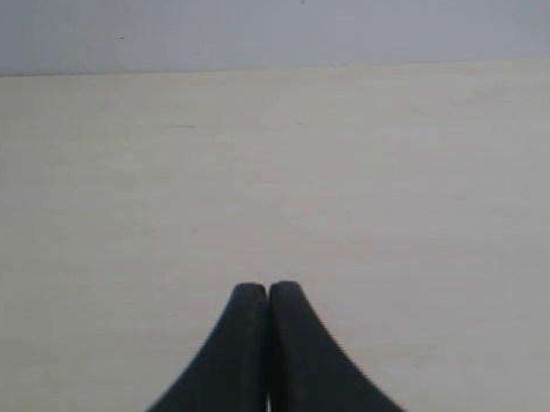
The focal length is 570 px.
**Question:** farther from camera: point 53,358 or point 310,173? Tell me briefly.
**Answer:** The farther one is point 310,173.

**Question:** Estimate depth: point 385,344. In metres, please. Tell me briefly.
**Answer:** 0.349 metres, roughly.

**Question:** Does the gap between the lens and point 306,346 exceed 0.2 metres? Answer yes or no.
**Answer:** No

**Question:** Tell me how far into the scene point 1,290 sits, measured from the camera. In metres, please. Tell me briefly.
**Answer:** Close to 0.381 metres.

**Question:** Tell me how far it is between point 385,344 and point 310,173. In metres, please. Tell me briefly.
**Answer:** The distance is about 0.188 metres.

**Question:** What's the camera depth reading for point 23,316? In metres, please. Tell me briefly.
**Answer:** 0.363 metres from the camera.

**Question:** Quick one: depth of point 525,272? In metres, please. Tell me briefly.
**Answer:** About 0.399 metres.

